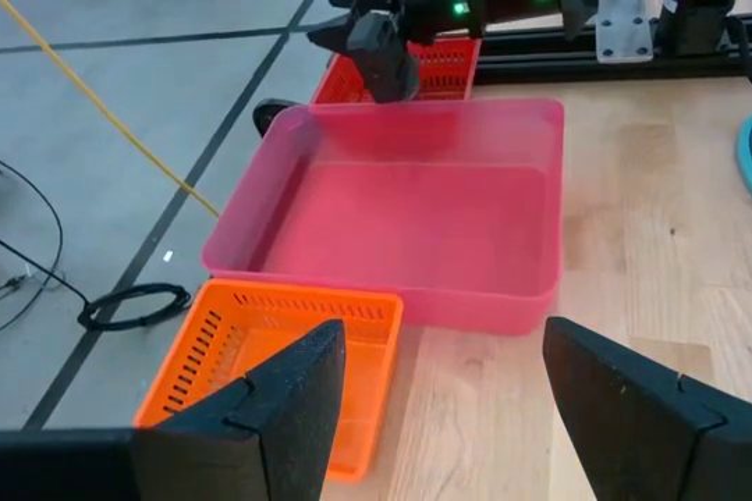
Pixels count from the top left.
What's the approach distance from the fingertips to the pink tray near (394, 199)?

Approximately 316 mm

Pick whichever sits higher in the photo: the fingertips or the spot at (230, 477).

The fingertips

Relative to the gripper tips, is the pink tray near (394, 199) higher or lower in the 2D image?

Higher

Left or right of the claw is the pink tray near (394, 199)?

Left

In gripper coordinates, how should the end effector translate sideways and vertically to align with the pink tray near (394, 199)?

17 mm to the left / 40 mm down

